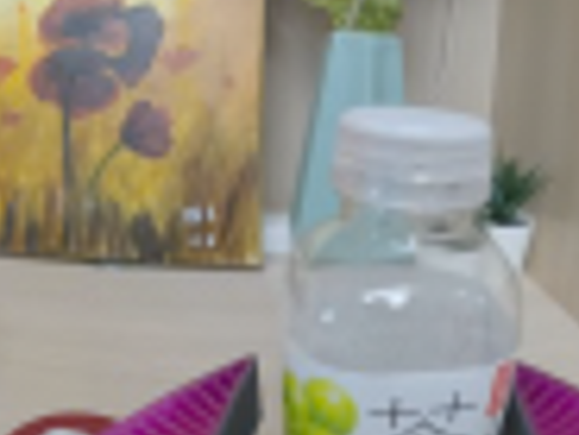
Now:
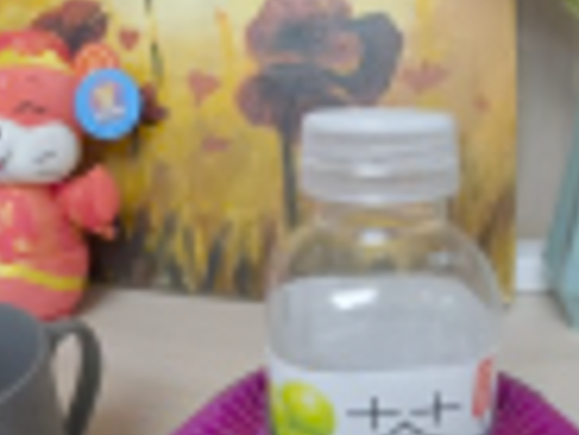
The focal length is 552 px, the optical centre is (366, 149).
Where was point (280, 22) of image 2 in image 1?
[66, 12]
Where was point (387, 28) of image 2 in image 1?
[151, 17]
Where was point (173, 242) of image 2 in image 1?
out of view
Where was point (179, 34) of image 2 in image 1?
out of view
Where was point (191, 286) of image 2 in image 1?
out of view
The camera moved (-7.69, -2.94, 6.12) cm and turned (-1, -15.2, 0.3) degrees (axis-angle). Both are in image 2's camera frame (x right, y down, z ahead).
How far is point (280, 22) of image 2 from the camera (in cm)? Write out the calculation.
In image 1: (66, 12)
Lens distortion: too large to triangulate
Depth by eye ≈ 40.8 cm
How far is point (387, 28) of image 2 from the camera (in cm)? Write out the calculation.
In image 1: (151, 17)
Lens distortion: too large to triangulate
Depth by eye ≈ 40.1 cm
